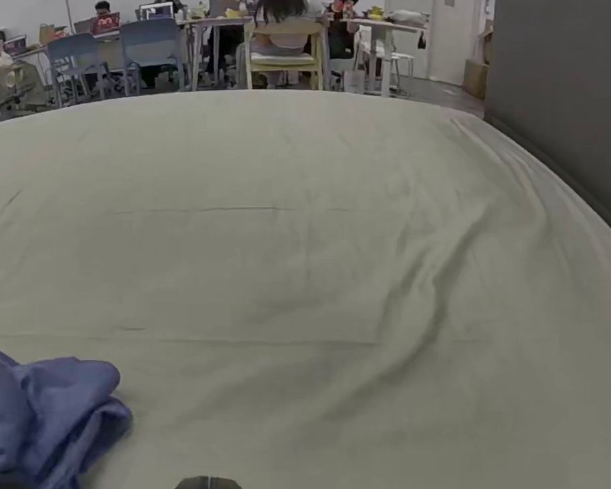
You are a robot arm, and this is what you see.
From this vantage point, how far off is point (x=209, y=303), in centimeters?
32.7cm
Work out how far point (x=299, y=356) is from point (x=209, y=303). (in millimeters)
98mm
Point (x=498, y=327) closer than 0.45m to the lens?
Yes
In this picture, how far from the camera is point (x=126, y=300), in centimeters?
32.0cm
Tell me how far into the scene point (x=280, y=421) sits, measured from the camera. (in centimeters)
23.4cm
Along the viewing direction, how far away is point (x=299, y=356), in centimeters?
28.4cm
